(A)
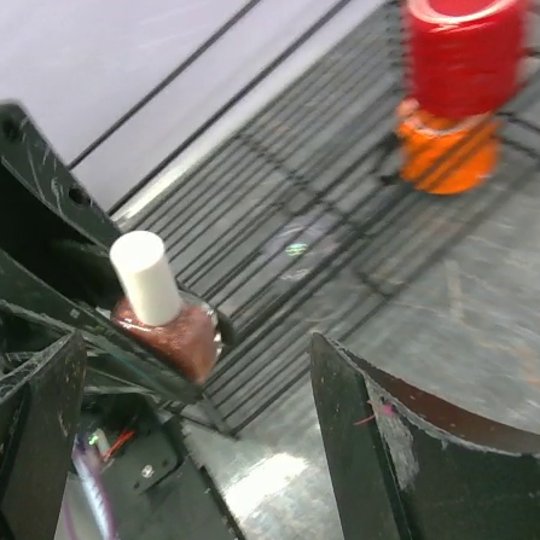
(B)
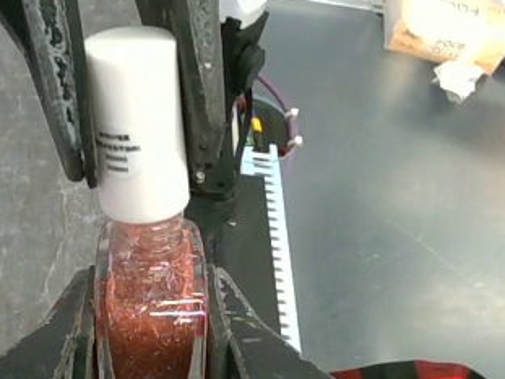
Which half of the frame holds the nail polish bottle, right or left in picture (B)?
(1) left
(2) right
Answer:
1
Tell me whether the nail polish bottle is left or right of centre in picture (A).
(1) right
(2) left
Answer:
2
